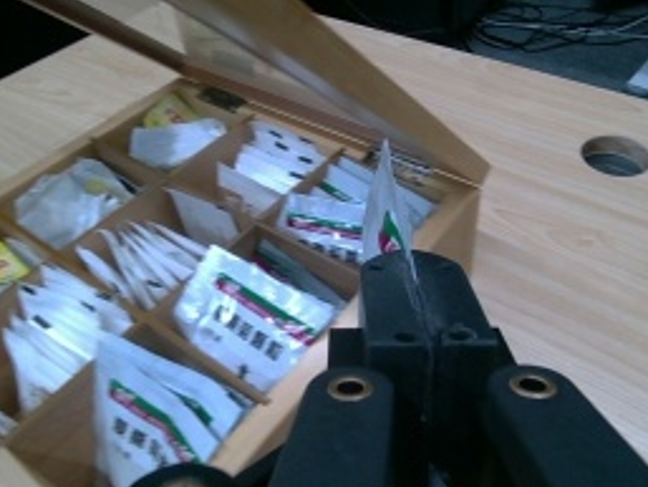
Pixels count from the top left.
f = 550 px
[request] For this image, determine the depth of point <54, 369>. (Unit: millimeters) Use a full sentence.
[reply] The z-distance from the camera to point <54, 369> is 232 mm.
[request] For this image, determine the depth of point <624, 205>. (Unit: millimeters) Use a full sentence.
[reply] The z-distance from the camera to point <624, 205> is 352 mm.
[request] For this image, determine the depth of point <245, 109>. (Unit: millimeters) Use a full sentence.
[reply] The z-distance from the camera to point <245, 109> is 345 mm.
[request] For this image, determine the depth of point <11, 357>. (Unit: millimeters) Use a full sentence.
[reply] The z-distance from the camera to point <11, 357> is 246 mm.
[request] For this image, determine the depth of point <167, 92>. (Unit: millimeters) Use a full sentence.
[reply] The z-distance from the camera to point <167, 92> is 372 mm.
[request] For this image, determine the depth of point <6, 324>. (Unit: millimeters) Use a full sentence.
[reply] The z-distance from the camera to point <6, 324> is 263 mm.
